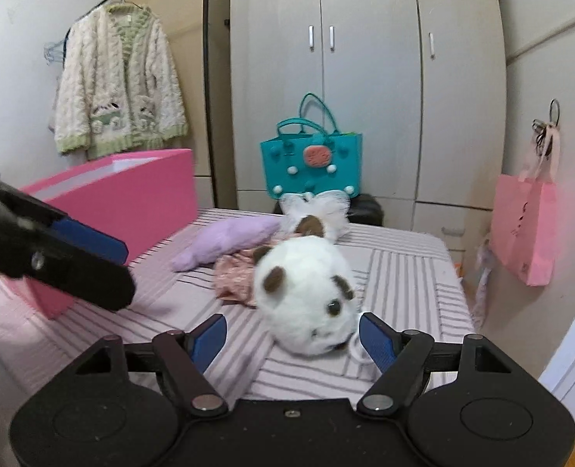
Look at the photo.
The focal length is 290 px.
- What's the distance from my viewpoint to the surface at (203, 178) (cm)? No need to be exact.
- 132 cm.
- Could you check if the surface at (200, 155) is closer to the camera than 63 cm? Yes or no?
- no
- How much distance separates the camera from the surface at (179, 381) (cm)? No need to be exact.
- 6 cm, roughly.
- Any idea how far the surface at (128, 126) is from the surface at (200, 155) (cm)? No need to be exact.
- Somewhere around 41 cm.
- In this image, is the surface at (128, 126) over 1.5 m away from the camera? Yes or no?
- no
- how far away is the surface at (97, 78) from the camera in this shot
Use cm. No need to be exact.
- Depth: 77 cm.
